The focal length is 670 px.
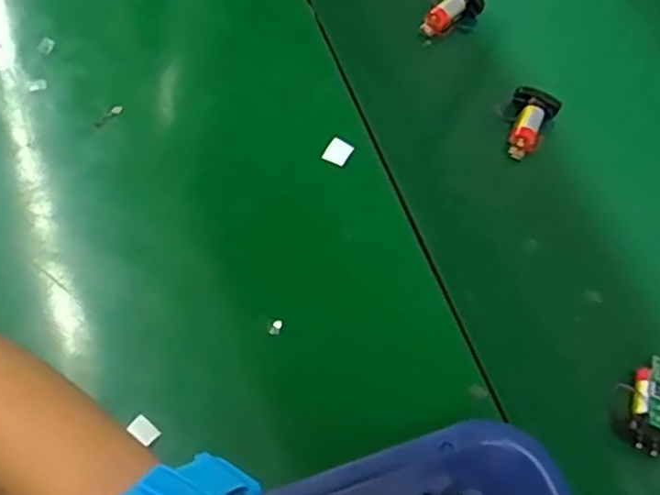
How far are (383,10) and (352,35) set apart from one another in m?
0.034

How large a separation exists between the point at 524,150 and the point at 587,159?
17.6 centimetres

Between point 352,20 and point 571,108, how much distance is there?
21.2 cm

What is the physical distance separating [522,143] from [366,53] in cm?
19.9

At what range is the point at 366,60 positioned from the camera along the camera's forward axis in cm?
61.0

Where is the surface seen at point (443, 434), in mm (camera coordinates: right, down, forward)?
(57, 95, 343)

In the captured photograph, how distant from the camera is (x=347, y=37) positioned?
60.2 cm

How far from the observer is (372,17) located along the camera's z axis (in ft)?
1.966

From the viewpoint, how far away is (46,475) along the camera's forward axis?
0.750 ft

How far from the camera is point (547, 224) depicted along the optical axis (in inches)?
25.17

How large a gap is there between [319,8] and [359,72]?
67 mm

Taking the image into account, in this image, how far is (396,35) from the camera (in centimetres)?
60.2

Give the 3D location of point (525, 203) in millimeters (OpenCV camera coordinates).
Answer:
(184, -41, 641)

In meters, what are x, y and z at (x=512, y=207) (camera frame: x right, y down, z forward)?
(0.174, -0.038, 0.651)

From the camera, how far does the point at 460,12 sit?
518 mm

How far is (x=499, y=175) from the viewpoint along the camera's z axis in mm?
639

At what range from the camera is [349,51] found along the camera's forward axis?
606mm
